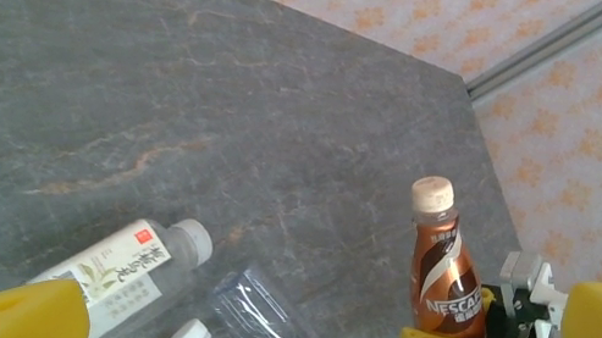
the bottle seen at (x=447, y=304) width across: 47 mm.
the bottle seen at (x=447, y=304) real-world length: 129 mm.
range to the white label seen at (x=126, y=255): 348 mm.
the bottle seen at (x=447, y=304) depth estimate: 380 mm.
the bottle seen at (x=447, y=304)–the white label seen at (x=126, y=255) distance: 249 mm.
